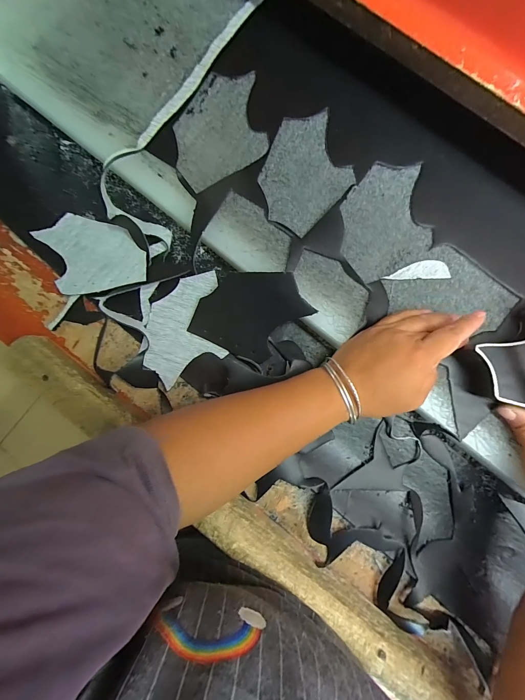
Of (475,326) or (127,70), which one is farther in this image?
(127,70)

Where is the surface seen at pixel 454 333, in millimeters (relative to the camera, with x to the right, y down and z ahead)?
(168, -14, 263)

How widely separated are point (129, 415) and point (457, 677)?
42.6 centimetres

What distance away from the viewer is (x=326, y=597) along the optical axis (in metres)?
0.289

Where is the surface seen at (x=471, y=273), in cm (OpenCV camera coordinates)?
(21.9, -8.0, 31.6)

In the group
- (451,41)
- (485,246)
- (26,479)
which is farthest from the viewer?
(485,246)

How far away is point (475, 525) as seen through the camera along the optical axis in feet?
1.098

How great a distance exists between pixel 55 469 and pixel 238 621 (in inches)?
5.54

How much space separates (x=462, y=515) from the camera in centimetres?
33.5

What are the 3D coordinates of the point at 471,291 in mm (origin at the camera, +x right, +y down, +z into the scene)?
(219, -62, 316)

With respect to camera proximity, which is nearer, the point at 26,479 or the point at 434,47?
the point at 26,479

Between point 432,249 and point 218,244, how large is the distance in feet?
0.759

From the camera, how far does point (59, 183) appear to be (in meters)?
0.371

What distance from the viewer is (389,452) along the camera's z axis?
0.342m

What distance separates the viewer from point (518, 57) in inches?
9.65

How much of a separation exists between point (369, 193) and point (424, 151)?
0.073 m

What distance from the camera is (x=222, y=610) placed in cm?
17.0

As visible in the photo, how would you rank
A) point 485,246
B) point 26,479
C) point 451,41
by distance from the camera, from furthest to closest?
point 485,246 > point 451,41 > point 26,479

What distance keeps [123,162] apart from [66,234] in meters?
0.107

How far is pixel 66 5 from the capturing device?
1.118ft

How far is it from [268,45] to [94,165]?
0.804 ft

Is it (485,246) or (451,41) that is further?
(485,246)

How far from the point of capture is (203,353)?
1.162 ft
